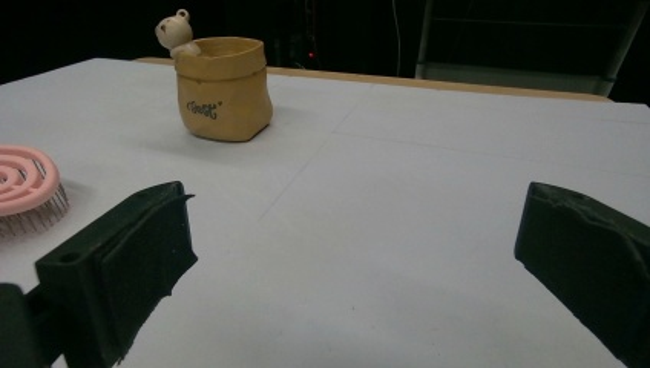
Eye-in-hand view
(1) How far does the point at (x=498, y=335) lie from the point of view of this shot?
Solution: 14.5 centimeters.
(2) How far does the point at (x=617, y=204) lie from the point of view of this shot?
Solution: 21.3 centimeters.
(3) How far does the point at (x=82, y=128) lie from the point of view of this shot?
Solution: 34.2 centimeters.
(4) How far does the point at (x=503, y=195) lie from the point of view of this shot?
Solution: 22.6 centimeters.
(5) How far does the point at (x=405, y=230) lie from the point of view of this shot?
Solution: 20.2 centimeters.
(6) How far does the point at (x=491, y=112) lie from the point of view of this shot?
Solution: 34.2 centimeters.
